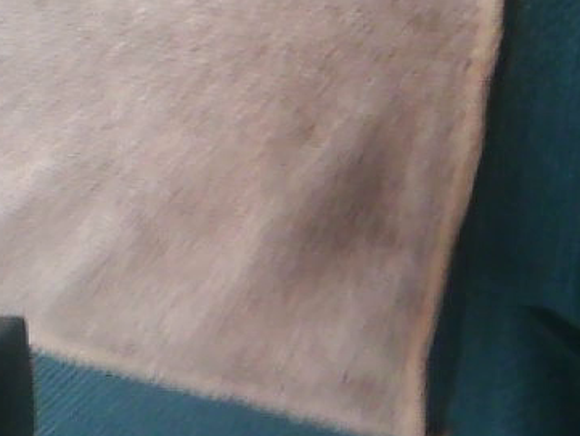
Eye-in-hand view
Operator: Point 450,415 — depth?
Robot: It's about 15.7 cm away.
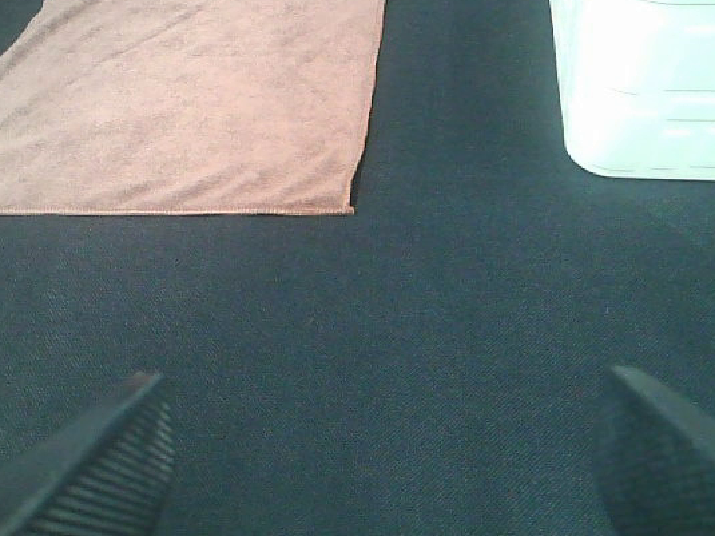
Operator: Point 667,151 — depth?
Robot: It's about 44.0 cm away.
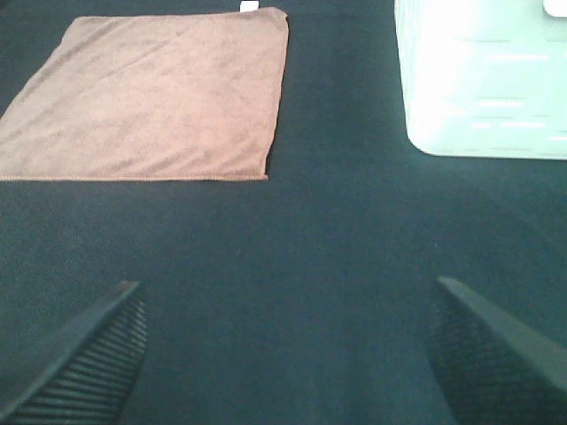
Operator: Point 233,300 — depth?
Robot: It's about 38.3 cm away.
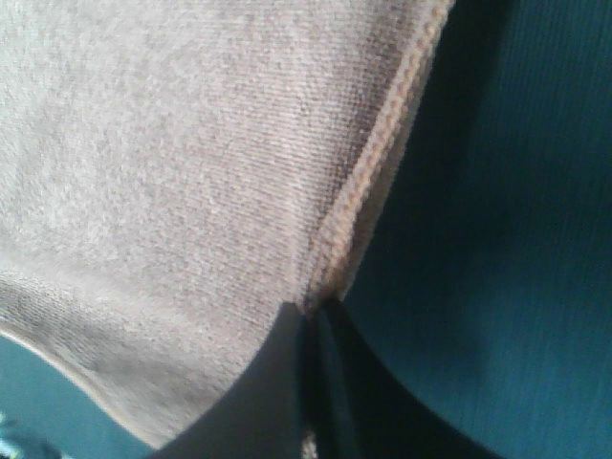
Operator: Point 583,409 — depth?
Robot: It's about 12.3 cm away.
